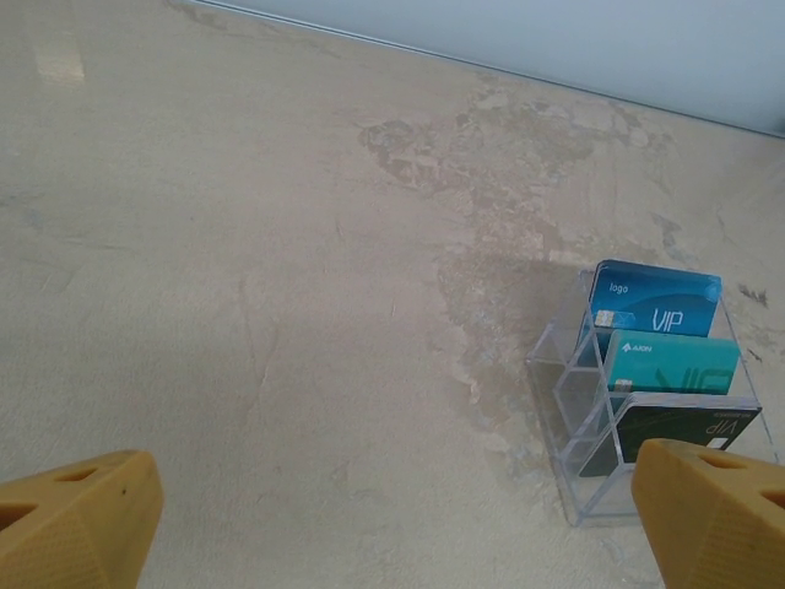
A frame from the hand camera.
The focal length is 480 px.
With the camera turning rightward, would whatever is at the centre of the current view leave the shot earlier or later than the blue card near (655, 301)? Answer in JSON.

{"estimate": "earlier"}

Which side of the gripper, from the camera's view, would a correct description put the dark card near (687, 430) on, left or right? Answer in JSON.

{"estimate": "right"}

